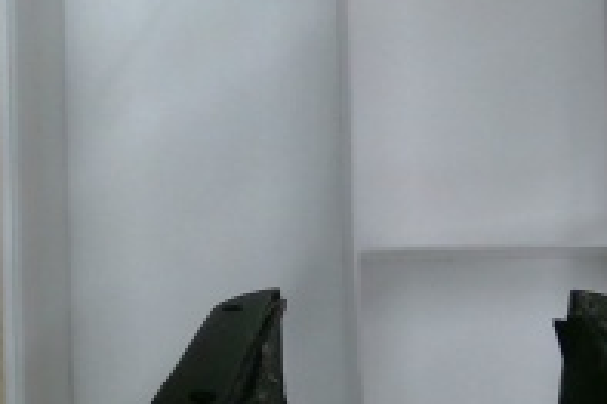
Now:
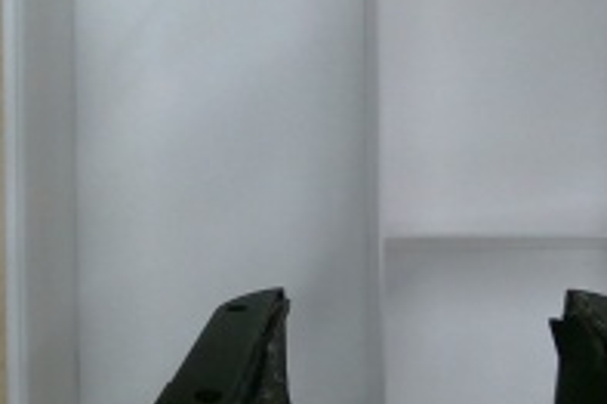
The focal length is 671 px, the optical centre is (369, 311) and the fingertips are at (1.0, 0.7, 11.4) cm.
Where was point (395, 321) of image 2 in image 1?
[372, 329]
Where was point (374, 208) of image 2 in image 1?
[349, 221]
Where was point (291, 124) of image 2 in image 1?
[270, 144]
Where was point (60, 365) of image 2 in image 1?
[54, 371]
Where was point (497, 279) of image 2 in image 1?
[470, 288]
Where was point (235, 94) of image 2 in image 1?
[217, 116]
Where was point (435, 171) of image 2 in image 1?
[408, 186]
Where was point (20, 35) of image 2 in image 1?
[14, 65]
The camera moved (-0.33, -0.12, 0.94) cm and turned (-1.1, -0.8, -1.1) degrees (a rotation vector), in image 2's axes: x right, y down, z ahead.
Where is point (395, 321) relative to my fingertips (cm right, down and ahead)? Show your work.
In image 1: (372, 329)
Lens distortion: small
Corrected for the turn = (372, 329) rotated by (1.1, 0.8, 1.1) degrees = (381, 316)
Shift in x = 381 − 395 = -14 px
Pixels from centre = 381 − 369 = 12 px
Depth = (focal length × move right − pixels from centre × move ahead) / shift = (671 × (-0.33) − 12 × 0.94) / (-14) = (-221.43 − 11.28) / (-14) = -232.71 / (-14) = 16.6 cm
Right of the camera = (x − centre x) × depth / focal length = (395 − 369) × 16.6 / 671 = 0.6 cm
Down from the camera = (y − centre y) × depth / focal length = (321 − 311) × 16.6 / 671 = 0.2 cm
From the fingertips = (right, down, depth) − fingertips = (0.6, 0.2, 16.6) − (1.0, 0.7, 11.4) = (-0.4, -0.5, 5.2) cm
If I closed now, would that point be between the fingertips? no
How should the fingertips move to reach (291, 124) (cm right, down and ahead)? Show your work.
In image 1: (270, 144)
Lens distortion: small
Corrected for the turn = (270, 144) rotated by (1.1, 0.8, 1.1) degrees = (282, 129)
Shift in x = 282 − 291 = -9 px, too small to triangulate
Depth by eye ≈ 17.1 cm
Right of the camera = (x − centre x) × depth / focal length = (291 − 369) × 17.1 / 671 = -2.0 cm
Down from the camera = (y − centre y) × depth / focal length = (124 − 311) × 17.1 / 671 = -4.8 cm
From the fingertips = (right, down, depth) − fingertips = (-2.0, -4.8, 17.1) − (1.0, 0.7, 11.4) = (-3.0, -5.5, 5.7) cm
If I closed now, would that point be between the fingertips? no
